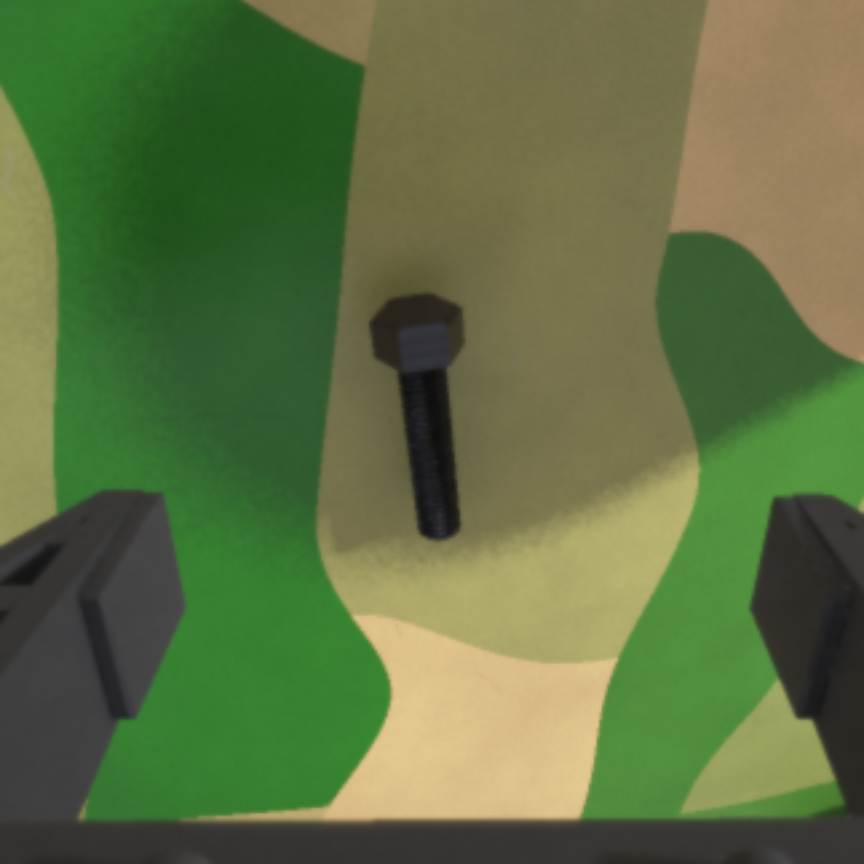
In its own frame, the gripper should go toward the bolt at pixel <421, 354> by 0.7cm to the left and 1.0cm up.
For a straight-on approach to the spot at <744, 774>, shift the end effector 7.3cm to the right and 13.6cm down.
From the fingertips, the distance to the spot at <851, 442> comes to 10.8cm.
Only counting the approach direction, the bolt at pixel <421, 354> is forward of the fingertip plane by 3.6cm.
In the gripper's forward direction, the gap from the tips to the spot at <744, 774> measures 7.8cm.
